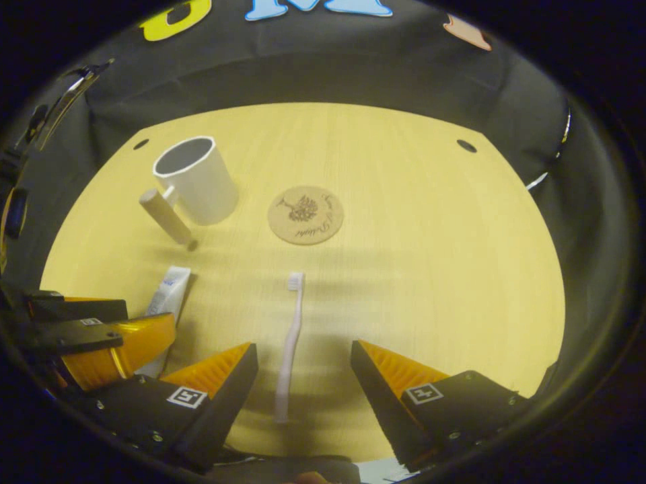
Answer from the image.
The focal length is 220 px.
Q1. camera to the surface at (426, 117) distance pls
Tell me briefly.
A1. The surface at (426, 117) sits about 17.5in away.

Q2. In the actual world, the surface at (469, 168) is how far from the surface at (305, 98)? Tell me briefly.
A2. Somewhere around 17.8in.

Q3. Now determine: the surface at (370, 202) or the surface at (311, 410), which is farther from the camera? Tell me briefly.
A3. The surface at (370, 202) lies farther out.

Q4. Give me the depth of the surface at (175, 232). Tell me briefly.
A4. Maybe 6.9in.

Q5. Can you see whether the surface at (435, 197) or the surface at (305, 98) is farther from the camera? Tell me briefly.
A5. The surface at (305, 98) is deeper.

